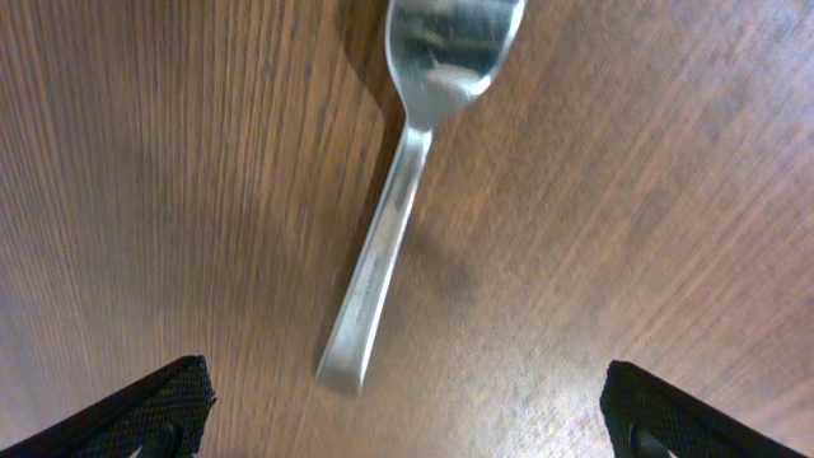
Is the gripper pointing at the shiny spoon @ x=450, y=36 tightly enough, meaning within 4 cm? Reply YES or NO. NO
Moving forward 1 cm along where it's aimed, does the hand stay short of the shiny spoon @ x=450, y=36? Reply YES or NO. YES
